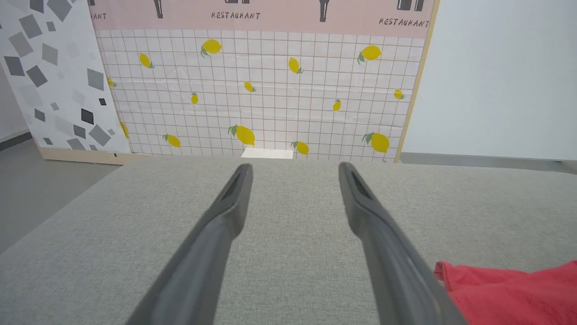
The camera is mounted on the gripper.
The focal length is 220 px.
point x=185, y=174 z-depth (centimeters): 40.6
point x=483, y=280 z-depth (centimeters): 20.8
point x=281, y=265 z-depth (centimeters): 23.9
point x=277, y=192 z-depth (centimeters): 35.3
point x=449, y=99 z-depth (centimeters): 101.7
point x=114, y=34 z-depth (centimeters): 79.7
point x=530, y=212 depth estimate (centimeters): 31.7
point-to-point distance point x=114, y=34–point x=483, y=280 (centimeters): 118.8
